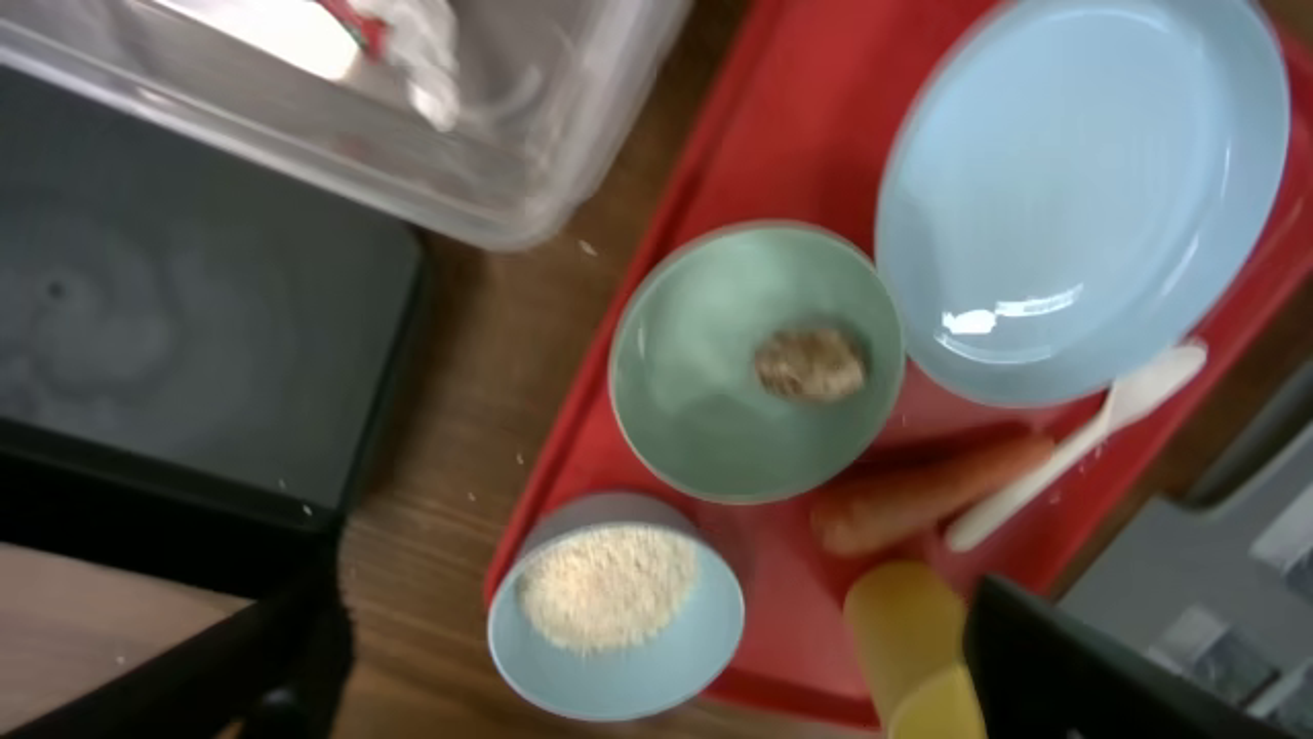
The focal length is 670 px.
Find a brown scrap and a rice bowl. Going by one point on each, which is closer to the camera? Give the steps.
Brown scrap: pixel (819, 366), depth ≈ 28.2 cm
Rice bowl: pixel (614, 604), depth ≈ 34.5 cm
Depths: 28.2 < 34.5
Answer: brown scrap
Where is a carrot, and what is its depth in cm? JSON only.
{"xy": [934, 493], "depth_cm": 32.4}
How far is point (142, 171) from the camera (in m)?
0.249
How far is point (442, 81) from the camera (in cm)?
20.5
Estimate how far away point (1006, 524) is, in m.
0.372
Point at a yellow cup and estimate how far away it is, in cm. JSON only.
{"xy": [916, 647], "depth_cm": 31.4}
